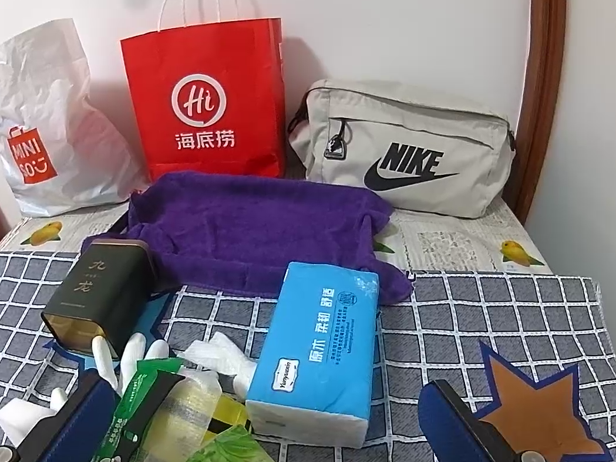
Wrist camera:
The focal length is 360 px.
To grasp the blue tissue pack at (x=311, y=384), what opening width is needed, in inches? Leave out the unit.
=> 3.3
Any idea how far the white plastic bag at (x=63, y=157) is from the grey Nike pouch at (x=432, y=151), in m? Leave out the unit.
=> 0.552
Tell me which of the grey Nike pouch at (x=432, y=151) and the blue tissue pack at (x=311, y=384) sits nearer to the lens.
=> blue tissue pack
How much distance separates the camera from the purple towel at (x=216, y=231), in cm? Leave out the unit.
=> 48.7
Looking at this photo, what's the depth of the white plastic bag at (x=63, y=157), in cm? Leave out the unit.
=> 47.1
